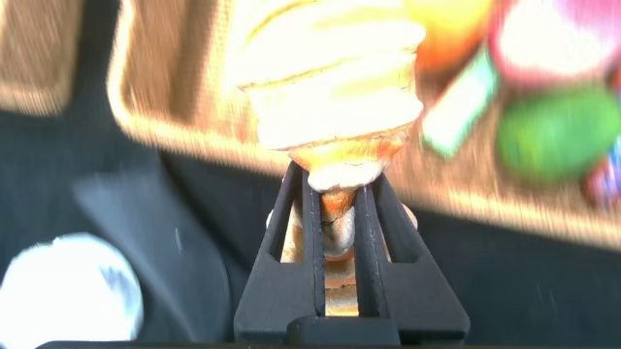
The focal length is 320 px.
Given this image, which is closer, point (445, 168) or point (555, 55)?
point (555, 55)

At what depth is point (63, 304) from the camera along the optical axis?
0.255 m

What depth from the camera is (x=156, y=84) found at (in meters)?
0.240

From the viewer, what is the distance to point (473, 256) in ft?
0.896

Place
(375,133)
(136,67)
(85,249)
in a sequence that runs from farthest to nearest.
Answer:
(85,249) > (136,67) > (375,133)

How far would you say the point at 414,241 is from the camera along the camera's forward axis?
85 millimetres

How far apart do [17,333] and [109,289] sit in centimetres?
7.5

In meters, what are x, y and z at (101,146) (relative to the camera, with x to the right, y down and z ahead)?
(-0.185, -0.027, 0.279)

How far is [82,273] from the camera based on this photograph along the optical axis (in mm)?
253

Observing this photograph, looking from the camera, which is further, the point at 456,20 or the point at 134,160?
the point at 134,160

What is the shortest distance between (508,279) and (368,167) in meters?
0.255

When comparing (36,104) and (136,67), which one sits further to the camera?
(36,104)

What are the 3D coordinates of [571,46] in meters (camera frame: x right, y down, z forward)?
(0.160, -0.080, 0.190)

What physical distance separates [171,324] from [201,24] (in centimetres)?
26.5

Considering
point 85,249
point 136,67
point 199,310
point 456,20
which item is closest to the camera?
point 456,20

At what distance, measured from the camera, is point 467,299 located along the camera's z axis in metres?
0.275

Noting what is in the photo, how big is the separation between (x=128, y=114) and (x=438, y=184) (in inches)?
9.46

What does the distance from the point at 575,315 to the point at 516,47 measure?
0.238 m

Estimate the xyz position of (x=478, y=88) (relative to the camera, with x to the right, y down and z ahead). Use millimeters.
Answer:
(129, -68, 238)

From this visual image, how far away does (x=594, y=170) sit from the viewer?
0.247 metres

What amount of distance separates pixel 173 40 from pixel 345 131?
0.223 metres

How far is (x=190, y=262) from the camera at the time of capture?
0.250 m

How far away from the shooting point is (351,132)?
8.5cm
